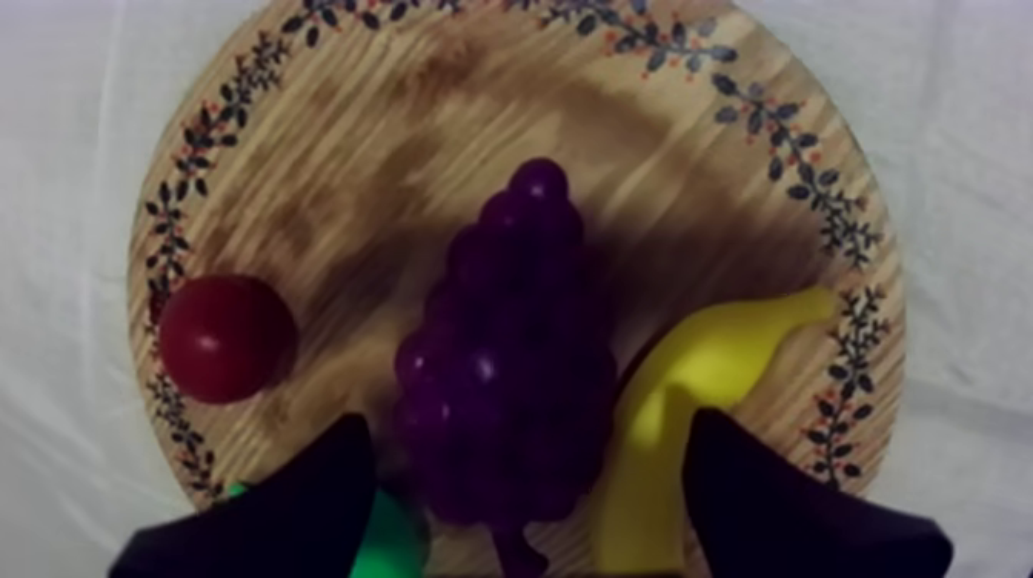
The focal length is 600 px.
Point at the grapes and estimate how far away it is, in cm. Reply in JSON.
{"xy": [508, 369], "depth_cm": 16.7}
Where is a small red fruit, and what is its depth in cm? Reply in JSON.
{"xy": [226, 338], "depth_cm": 19.3}
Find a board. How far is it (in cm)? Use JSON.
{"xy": [386, 137], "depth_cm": 21.0}
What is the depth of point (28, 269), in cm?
26.3
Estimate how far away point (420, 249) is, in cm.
21.8
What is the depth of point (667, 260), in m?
0.202
